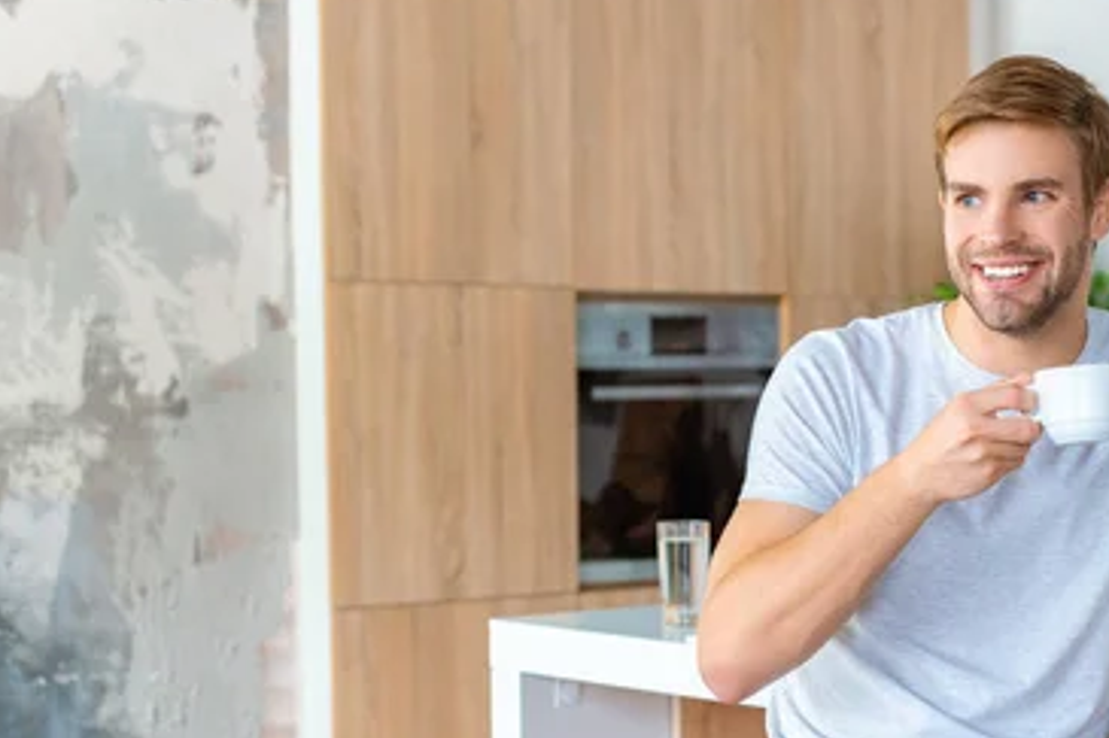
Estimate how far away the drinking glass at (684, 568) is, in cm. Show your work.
Opposite edges: (683, 519), (683, 631)
True size: about 13.8 cm
Apparent size = 631 - 519 = 112 px
Focal length: about 2400 px
Depth = focal length * true size / apparent size = 2400 * 13.8 / 112 = 295.7 cm
